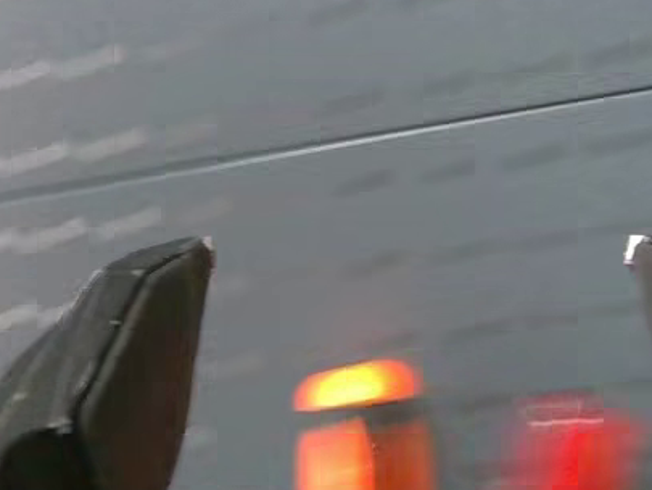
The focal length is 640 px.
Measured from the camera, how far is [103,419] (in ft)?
0.223

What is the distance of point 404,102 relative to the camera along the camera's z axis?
7.77 inches

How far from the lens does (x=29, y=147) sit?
0.705 ft

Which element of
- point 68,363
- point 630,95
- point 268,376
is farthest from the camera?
point 268,376

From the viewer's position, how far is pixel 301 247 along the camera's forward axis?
0.701 ft

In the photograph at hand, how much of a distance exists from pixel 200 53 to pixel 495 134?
3.79 inches

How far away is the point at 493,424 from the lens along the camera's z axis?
0.222m

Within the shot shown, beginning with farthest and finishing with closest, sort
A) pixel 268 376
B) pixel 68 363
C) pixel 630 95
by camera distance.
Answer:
pixel 268 376 → pixel 630 95 → pixel 68 363

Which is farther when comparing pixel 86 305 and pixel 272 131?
pixel 272 131

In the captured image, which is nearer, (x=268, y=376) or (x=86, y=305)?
(x=86, y=305)

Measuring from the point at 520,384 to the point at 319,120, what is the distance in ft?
0.370

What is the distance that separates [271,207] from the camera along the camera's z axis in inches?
8.31

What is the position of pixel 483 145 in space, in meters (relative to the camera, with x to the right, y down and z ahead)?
(0.050, -0.032, 0.198)

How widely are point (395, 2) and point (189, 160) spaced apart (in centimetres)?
8.3

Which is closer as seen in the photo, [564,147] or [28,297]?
[564,147]

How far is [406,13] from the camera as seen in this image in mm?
190

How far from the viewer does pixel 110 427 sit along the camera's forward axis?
6.9 centimetres

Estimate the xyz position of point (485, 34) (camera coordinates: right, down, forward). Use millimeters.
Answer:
(49, -65, 189)

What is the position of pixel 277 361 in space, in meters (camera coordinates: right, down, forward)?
(-0.016, 0.040, 0.225)

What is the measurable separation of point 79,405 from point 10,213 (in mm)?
180

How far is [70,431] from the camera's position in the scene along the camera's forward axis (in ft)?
0.209

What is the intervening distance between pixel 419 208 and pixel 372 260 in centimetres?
2.3

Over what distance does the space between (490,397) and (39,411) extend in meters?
0.180
